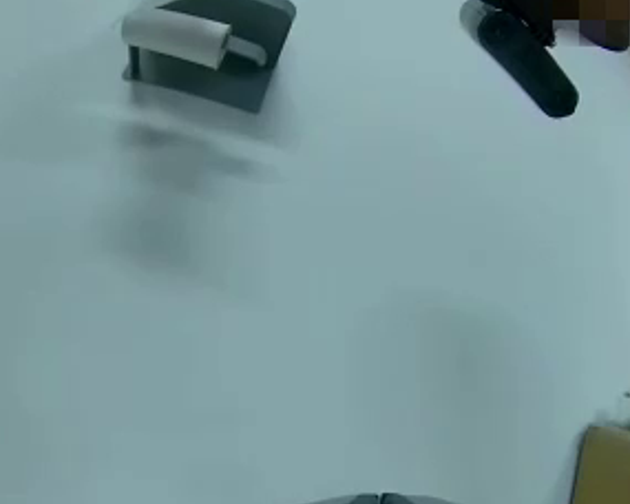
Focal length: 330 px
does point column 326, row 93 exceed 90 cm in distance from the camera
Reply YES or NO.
NO
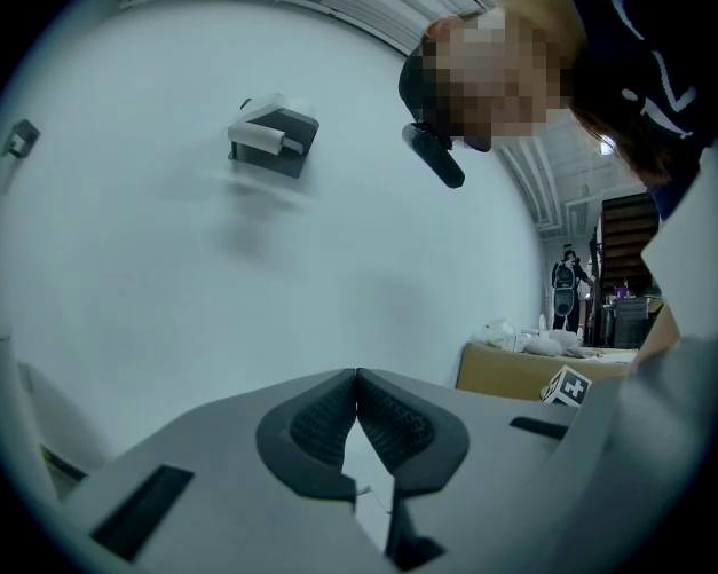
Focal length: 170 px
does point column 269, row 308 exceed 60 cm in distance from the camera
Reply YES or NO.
NO
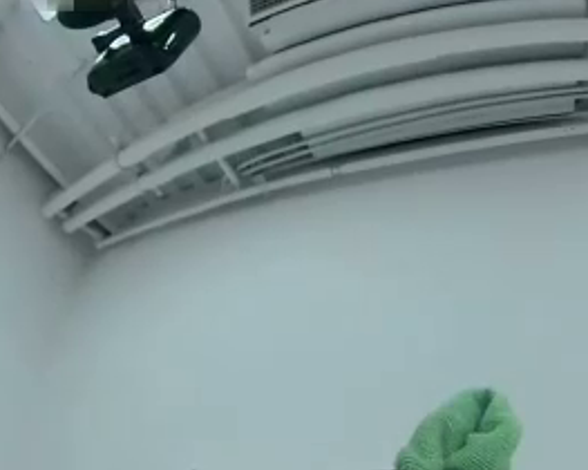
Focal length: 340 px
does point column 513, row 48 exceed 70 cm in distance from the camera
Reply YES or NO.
YES
